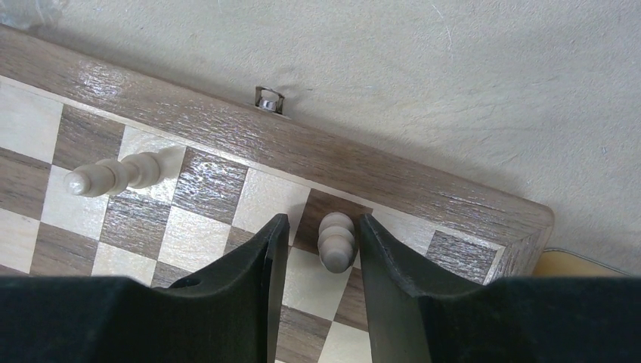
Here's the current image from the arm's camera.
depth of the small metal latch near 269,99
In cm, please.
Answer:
16 centimetres.
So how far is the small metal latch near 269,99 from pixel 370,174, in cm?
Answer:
6 centimetres.
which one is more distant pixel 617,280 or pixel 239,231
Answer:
Pixel 239,231.
